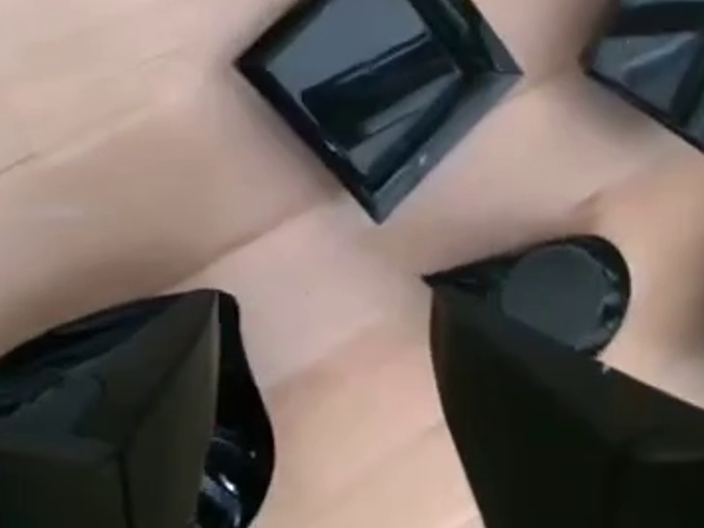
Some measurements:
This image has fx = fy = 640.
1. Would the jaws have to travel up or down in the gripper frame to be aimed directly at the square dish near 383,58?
Up.
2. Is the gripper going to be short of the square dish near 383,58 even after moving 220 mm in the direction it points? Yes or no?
No.
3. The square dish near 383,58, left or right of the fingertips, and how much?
Right: 22 mm.
